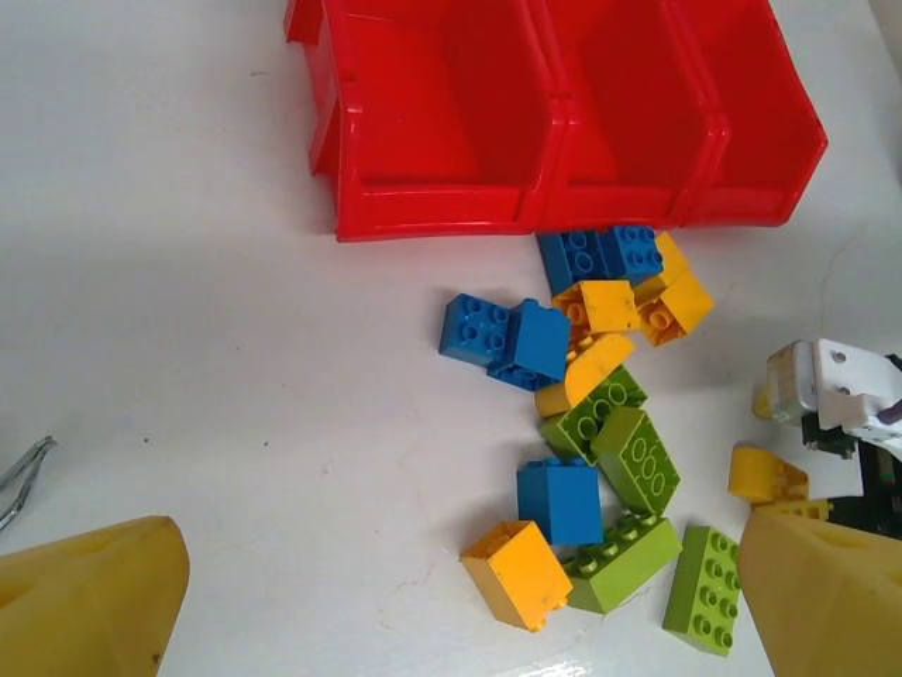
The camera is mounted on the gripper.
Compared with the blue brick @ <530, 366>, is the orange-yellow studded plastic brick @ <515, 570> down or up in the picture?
down
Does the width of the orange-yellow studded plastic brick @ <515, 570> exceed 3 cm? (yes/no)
yes
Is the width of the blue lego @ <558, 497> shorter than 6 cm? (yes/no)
yes
